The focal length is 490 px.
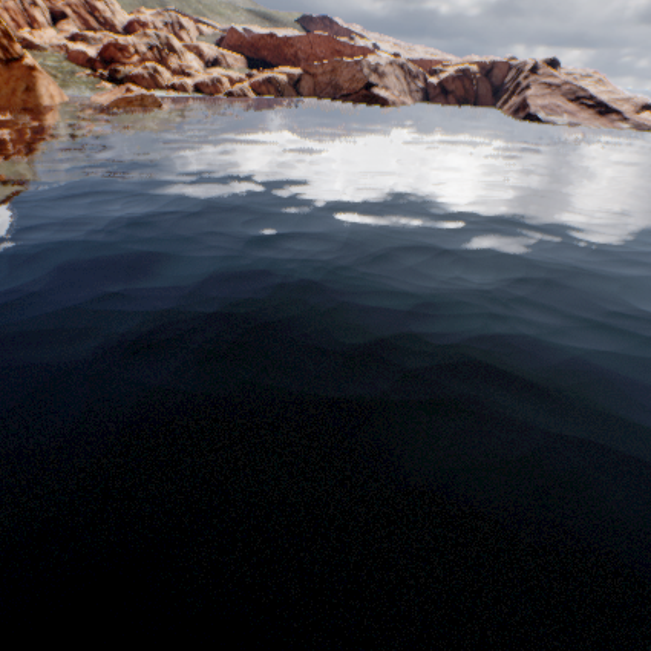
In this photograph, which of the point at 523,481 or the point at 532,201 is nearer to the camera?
the point at 523,481

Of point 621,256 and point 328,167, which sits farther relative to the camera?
point 328,167

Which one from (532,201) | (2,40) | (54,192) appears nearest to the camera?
(54,192)

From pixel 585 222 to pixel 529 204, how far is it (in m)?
4.78

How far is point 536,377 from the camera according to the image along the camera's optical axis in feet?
54.6

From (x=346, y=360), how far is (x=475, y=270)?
38.4ft

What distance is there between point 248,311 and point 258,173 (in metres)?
24.5

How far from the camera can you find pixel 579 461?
13.1m

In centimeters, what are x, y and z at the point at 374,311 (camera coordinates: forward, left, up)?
(2007, -196, 50)

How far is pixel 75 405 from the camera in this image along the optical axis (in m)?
13.3

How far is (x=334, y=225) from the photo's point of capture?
30.0 m

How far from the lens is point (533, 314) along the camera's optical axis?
831 inches

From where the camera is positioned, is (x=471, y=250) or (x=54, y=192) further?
(x=54, y=192)

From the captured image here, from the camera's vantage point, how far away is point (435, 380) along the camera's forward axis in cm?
1599

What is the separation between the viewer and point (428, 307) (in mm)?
20864

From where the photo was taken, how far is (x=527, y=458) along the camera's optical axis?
13.0 m

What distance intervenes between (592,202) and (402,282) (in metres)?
26.2

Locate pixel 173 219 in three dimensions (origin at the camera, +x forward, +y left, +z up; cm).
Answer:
(2869, 878, 600)

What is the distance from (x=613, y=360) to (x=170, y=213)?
24.2 meters

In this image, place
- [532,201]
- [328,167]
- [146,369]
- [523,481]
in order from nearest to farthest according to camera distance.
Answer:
[523,481]
[146,369]
[532,201]
[328,167]

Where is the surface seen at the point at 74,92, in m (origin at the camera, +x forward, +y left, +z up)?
(81.27, 40.44, 37.04)

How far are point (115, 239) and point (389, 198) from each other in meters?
20.1

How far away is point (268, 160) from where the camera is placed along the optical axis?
46.2 m
